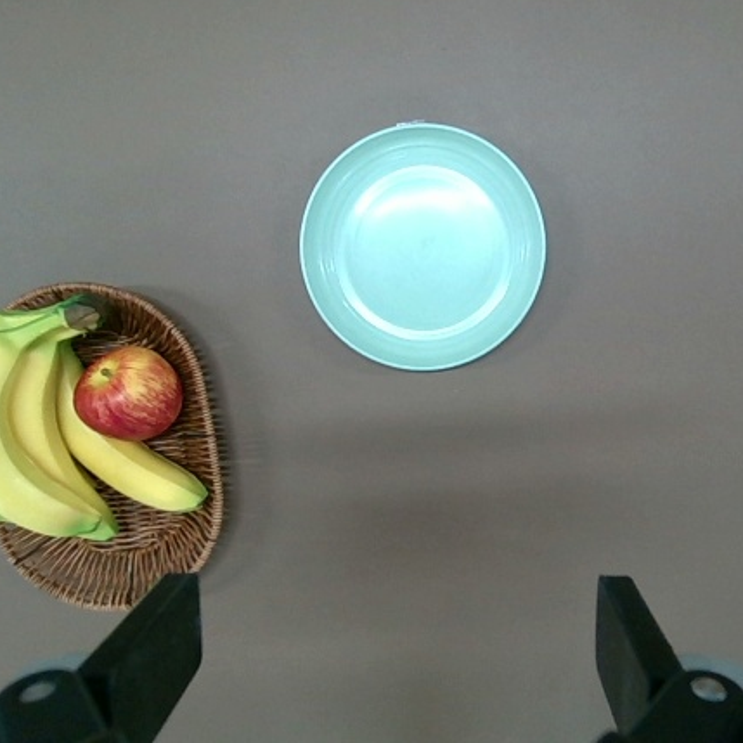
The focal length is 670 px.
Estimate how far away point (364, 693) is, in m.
0.603
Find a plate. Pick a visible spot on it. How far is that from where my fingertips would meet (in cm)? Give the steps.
Where the fingertips would meet: pixel (401, 588), depth ≈ 16.4 cm
Plate: pixel (421, 232), depth ≈ 55.9 cm
Ahead = object depth − fingertip depth = 55.9 − 16.4 = 39.5 cm
Right of the fingertips ≈ -0.8 cm
Down from the fingertips ≈ -14.7 cm
Distance = √(ahead² + right² + down²) = √(39.5² + (-0.8)² + (-14.7)²) = 42.2 cm
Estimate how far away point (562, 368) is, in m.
0.570
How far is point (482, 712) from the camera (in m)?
0.601
